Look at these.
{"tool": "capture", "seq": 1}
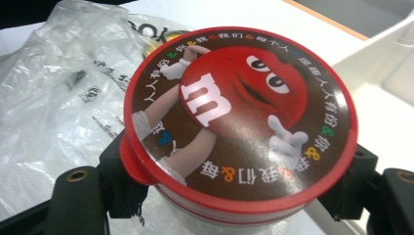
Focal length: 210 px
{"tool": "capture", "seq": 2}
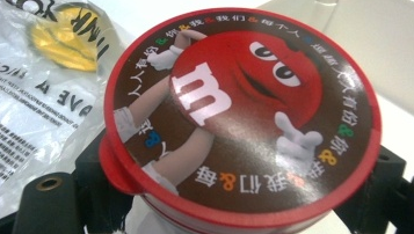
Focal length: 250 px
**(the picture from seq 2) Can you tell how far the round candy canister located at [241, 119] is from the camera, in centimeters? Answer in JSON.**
{"value_cm": 6.4}

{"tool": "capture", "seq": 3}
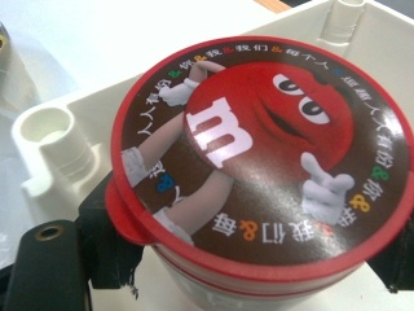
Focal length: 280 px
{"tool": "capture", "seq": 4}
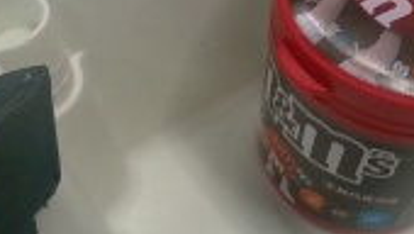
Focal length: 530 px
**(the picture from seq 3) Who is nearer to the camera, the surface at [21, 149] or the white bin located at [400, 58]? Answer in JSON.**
{"value": "surface at [21, 149]"}

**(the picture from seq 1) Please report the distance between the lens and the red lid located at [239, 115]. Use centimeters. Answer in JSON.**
{"value_cm": 6.6}

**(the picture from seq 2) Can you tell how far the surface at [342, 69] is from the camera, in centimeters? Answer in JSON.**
{"value_cm": 7.5}

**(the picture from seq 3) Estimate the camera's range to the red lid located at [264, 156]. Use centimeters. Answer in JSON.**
{"value_cm": 6.4}

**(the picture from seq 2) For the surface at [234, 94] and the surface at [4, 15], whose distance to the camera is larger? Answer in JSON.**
{"value": "surface at [4, 15]"}

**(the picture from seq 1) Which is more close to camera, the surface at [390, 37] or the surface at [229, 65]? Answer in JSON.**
{"value": "surface at [229, 65]"}

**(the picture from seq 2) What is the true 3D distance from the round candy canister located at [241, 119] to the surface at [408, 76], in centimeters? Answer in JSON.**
{"value_cm": 23.7}

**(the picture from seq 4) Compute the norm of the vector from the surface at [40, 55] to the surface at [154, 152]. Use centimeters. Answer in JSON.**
{"value_cm": 7.6}

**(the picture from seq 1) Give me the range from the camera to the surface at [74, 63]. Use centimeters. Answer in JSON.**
{"value_cm": 22.6}

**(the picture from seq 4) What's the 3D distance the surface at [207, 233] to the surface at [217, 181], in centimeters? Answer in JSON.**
{"value_cm": 1.7}

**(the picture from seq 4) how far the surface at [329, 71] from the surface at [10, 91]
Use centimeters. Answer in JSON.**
{"value_cm": 6.1}

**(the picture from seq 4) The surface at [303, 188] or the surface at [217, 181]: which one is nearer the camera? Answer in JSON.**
{"value": "surface at [303, 188]"}

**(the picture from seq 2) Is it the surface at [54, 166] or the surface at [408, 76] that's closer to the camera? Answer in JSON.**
{"value": "surface at [54, 166]"}

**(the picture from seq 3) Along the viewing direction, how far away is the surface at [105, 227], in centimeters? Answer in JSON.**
{"value_cm": 6.9}

